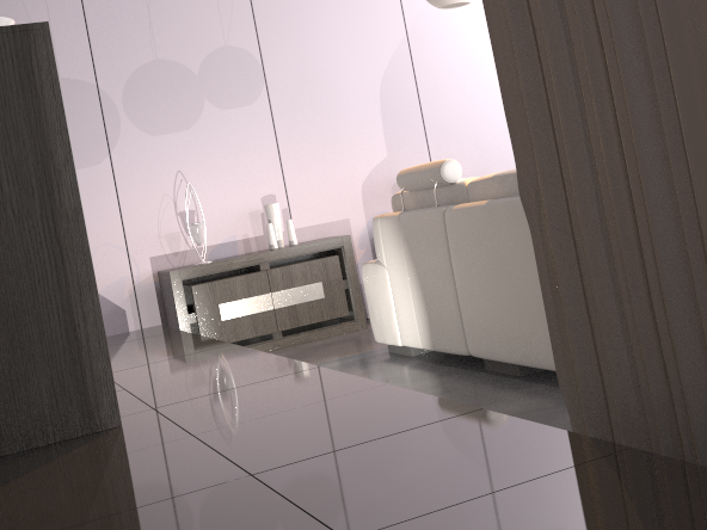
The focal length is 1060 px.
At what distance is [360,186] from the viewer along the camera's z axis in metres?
6.65

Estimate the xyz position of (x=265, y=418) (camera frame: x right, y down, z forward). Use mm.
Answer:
(-206, 359, 2547)

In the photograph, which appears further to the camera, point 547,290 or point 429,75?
point 429,75

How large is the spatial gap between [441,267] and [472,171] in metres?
2.75

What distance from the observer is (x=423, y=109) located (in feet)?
22.3

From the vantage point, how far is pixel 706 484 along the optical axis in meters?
1.48

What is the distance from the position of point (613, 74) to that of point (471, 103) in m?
5.20

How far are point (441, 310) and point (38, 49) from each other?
214cm

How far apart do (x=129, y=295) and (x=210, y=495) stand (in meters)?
4.34

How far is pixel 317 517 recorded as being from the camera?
168cm

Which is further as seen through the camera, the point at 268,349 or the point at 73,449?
the point at 268,349

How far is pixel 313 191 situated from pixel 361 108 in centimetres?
62

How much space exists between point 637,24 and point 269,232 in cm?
453

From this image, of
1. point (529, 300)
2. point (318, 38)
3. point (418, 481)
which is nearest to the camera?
point (418, 481)

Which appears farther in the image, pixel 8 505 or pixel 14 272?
pixel 14 272

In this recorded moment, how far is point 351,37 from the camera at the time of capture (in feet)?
21.8

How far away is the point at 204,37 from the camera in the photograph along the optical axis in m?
6.30

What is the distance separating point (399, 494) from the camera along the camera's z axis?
5.63 feet

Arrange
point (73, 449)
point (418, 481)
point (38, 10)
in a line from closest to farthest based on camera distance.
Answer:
point (418, 481)
point (73, 449)
point (38, 10)

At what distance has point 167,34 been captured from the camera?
245 inches

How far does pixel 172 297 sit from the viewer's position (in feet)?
19.2

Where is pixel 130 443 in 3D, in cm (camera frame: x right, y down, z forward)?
(-53, 42, 257)

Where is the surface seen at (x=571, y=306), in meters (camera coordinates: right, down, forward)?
(0.43, 0.08, 2.08)
